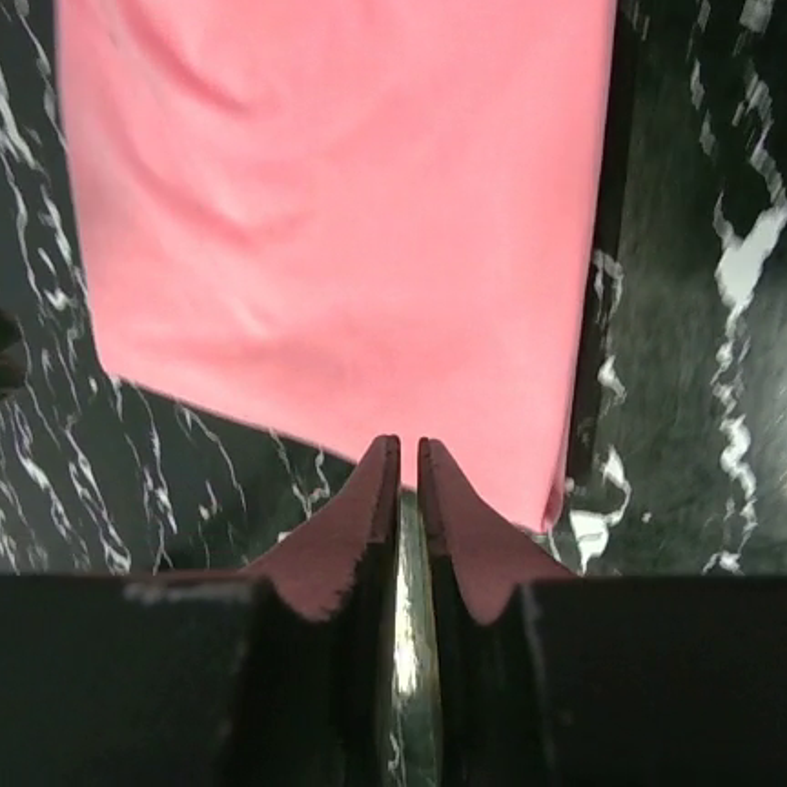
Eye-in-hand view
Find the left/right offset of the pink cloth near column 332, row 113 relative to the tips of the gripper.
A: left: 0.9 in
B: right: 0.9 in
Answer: A
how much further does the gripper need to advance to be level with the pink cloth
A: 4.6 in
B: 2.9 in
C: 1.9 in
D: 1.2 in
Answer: A
